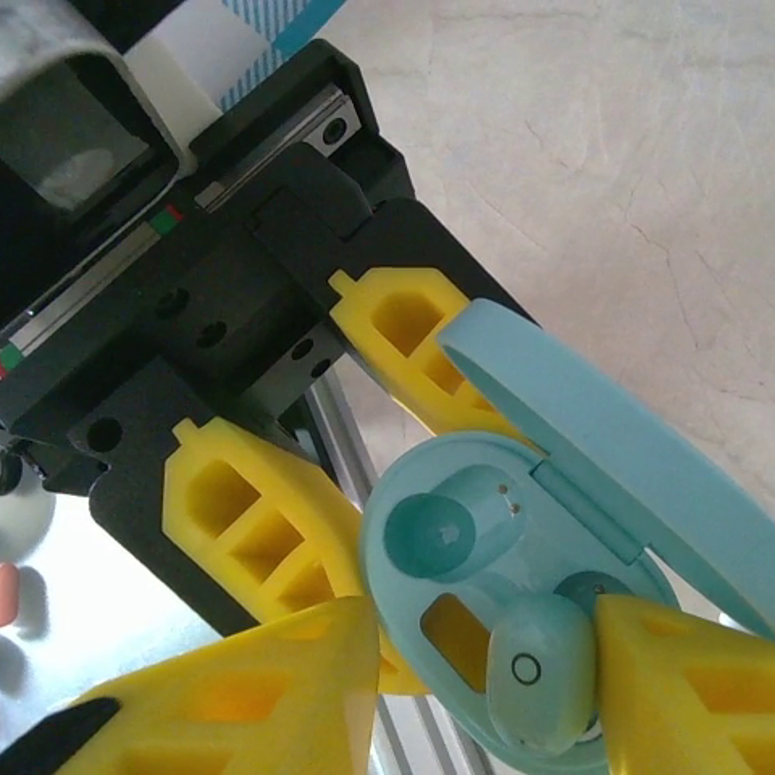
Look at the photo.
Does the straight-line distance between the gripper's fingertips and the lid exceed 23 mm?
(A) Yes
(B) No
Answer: (A)
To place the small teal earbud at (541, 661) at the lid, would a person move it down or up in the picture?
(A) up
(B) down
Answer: (A)
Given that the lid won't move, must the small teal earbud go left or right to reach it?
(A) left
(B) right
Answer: (B)
